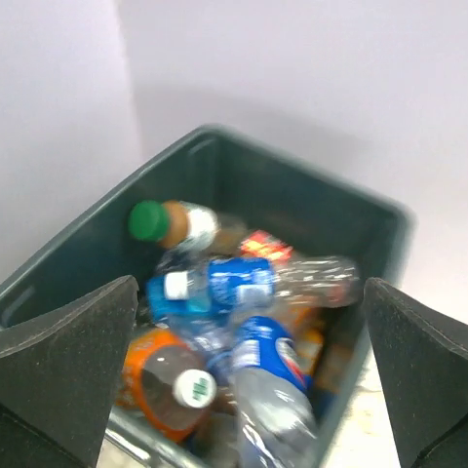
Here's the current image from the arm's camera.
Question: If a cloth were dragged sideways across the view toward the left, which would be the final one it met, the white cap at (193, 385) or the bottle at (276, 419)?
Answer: The white cap.

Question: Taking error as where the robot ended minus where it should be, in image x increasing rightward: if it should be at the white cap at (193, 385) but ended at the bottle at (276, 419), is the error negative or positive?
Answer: Positive.

